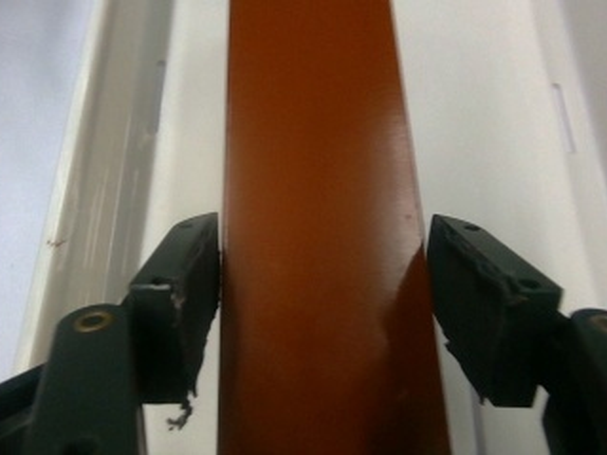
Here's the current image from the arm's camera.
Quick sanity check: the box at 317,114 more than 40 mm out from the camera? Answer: Yes
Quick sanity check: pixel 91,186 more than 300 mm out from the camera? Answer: No
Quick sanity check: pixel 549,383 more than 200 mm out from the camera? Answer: No
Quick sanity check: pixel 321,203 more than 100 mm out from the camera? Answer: No
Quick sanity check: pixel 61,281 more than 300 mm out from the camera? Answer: No
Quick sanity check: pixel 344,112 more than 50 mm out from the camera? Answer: Yes
